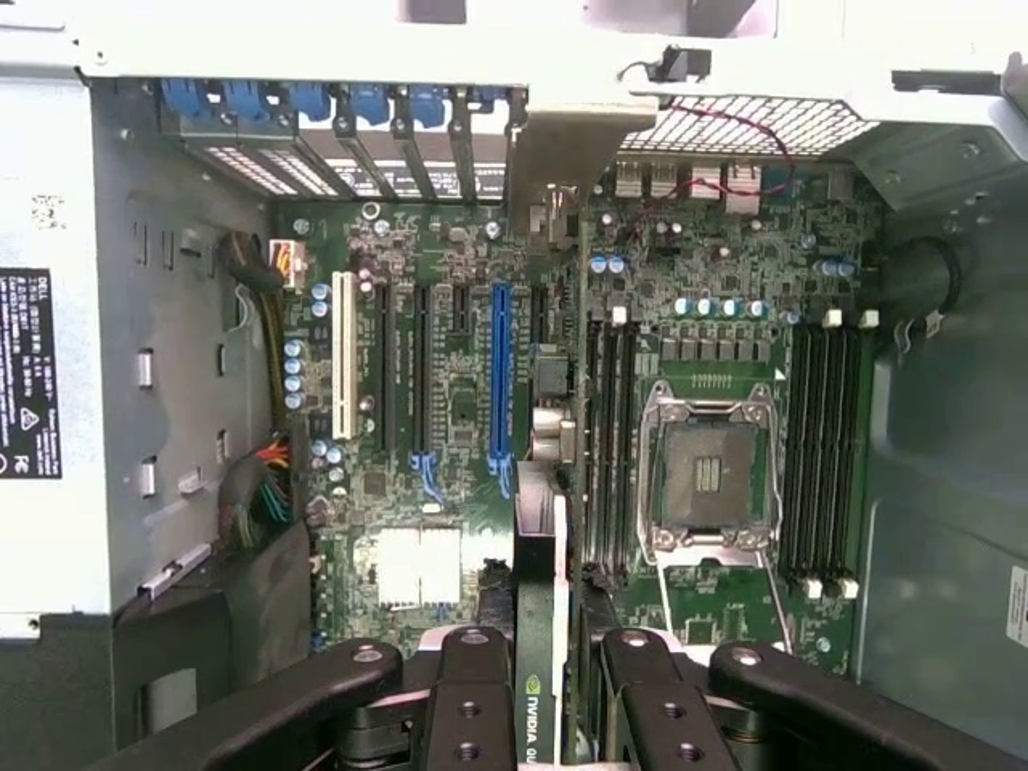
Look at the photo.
The real width of the CPU socket is roughly three inches.
The motherboard at [437, 360] lies at roughly thirteen inches from the camera.
